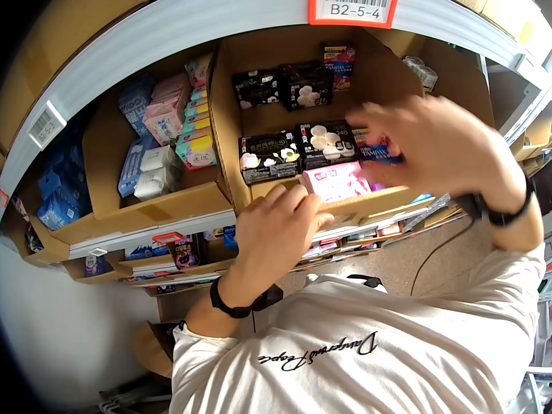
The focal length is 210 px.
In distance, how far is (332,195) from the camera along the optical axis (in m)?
0.329

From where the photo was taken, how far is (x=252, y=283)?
249mm

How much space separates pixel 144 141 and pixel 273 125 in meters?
0.324

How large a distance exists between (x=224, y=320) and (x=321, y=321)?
0.536ft

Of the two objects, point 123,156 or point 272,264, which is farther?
point 123,156

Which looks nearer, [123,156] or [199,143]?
[199,143]

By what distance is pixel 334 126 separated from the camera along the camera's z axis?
14.66 inches

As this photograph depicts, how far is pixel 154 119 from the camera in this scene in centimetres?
38.9

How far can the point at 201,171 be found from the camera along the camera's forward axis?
17.05 inches

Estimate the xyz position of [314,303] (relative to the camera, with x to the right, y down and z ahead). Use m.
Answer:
(0.065, 0.174, 0.349)

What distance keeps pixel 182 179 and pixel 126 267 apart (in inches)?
24.51

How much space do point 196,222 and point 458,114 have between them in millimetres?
441

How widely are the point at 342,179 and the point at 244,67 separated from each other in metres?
0.352

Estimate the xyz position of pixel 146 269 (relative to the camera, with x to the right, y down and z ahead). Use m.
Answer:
(-0.543, 0.252, 0.735)

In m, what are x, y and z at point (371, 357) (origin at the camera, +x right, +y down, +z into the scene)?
(0.091, 0.156, 0.161)

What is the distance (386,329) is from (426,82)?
683 mm

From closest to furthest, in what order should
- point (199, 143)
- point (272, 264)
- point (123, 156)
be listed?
point (272, 264) → point (199, 143) → point (123, 156)

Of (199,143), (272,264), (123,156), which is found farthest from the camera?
(123,156)

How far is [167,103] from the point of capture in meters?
0.394

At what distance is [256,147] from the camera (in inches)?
14.35

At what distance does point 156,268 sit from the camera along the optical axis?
2.389 ft

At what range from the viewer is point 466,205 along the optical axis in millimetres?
174
